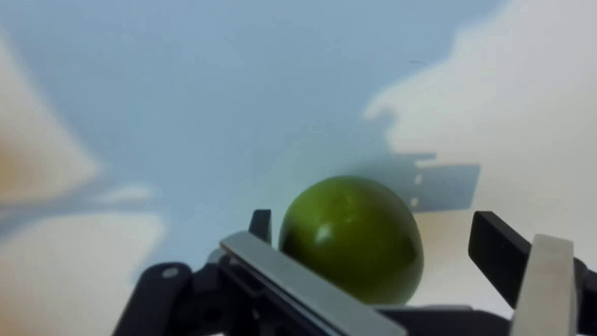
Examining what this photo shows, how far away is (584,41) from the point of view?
168 millimetres

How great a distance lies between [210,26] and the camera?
0.148 m

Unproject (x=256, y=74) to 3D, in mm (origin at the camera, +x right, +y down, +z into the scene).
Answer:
(-18, -40, 160)

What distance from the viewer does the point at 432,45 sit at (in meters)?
0.163

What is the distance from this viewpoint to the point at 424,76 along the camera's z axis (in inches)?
6.67

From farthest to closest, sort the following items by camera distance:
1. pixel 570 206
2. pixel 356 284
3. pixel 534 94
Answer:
1. pixel 570 206
2. pixel 534 94
3. pixel 356 284

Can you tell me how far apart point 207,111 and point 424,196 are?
121 mm

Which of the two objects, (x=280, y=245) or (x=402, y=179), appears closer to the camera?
(x=280, y=245)

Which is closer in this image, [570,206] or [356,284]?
[356,284]

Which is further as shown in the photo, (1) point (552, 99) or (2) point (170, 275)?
(1) point (552, 99)

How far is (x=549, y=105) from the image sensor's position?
18.3 cm

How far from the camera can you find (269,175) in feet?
0.606

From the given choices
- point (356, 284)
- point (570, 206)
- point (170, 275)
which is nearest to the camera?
point (170, 275)

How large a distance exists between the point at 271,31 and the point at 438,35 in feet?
0.238

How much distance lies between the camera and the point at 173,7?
14.3cm

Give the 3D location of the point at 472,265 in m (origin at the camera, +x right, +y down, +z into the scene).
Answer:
(0.104, 0.058, 0.221)

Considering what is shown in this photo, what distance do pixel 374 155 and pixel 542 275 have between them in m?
0.097

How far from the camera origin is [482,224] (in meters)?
0.151

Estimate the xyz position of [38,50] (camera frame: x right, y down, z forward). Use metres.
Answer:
(-0.099, -0.045, 0.143)

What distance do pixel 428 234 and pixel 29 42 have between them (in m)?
0.206

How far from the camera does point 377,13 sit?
6.06 inches

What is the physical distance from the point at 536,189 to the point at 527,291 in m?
0.137

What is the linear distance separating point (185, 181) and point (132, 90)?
4.8 cm
